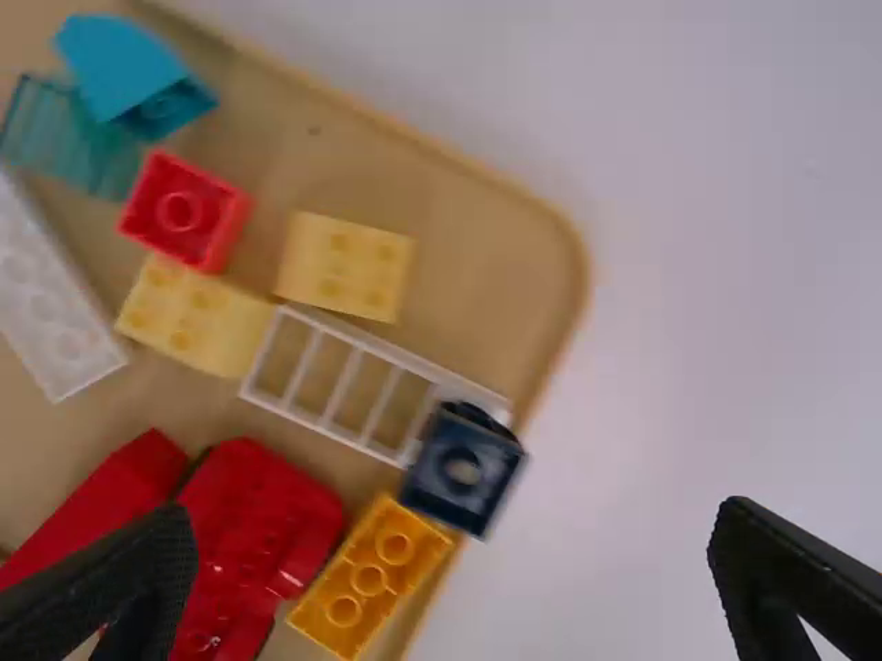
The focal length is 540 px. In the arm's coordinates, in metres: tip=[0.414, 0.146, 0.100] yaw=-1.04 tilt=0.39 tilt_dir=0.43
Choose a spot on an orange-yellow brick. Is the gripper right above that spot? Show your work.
Orange-yellow brick: at (368, 576)
Spot straight below the gripper: (445, 425)
Offset right in the picture: about -0.029 m
Offset up in the picture: about -0.065 m
Picture right, in the arm's axes = (cos(yaw), sin(yaw)) = (cos(-1.04), sin(-1.04)) = (0.506, -0.862)
Picture up, in the arm's axes = (-sin(yaw), cos(yaw)) = (0.862, 0.506)
Move = offset right * picture right + offset up * picture up = -0.029 * (0.506, -0.862) + (-0.065) * (0.862, 0.506) = (-0.071, -0.008) m
Target = tip + move = (0.414, 0.146) + (-0.071, -0.008) = (0.343, 0.138) m
Length of the move = sqrt((-0.071)^2 + (-0.008)^2) = 0.071 m
Lined up (within 0.02 m)? 0.071 >= 0.02, so no
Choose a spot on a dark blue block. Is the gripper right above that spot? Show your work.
Dark blue block: at (463, 468)
Spot straight below the gripper: (445, 425)
Offset right in the picture: about 0.006 m
Offset up in the picture: about -0.015 m
Picture right, in the arm's axes = (cos(yaw), sin(yaw)) = (cos(-1.04), sin(-1.04)) = (0.506, -0.862)
Picture up, in the arm's axes = (-sin(yaw), cos(yaw)) = (0.862, 0.506)
Move = offset right * picture right + offset up * picture up = 0.006 * (0.506, -0.862) + (-0.015) * (0.862, 0.506) = (-0.010, -0.013) m
Target = tip + move = (0.414, 0.146) + (-0.010, -0.013) = (0.404, 0.133) m
Length of the move = sqrt((-0.010)^2 + (-0.013)^2) = 0.016 m
Lined up (within 0.02 m)? 0.016 < 0.02, so yes
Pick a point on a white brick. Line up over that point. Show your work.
White brick: at (53, 289)
Spot straight below the gripper: (445, 425)
Offset right in the picture: about -0.145 m
Offset up in the picture: about 0.046 m
Picture right, in the arm's axes = (cos(yaw), sin(yaw)) = (cos(-1.04), sin(-1.04)) = (0.506, -0.862)
Picture up, in the arm's axes = (-sin(yaw), cos(yaw)) = (0.862, 0.506)
Move = offset right * picture right + offset up * picture up = -0.145 * (0.506, -0.862) + 0.046 * (0.862, 0.506) = (-0.034, 0.148) m
Target = tip + move = (0.414, 0.146) + (-0.034, 0.148) = (0.380, 0.294) m
Length of the move = sqrt((-0.034)^2 + 0.148^2) = 0.152 m
Already lined up (within 0.02 m)? 0.152 >= 0.02, so no
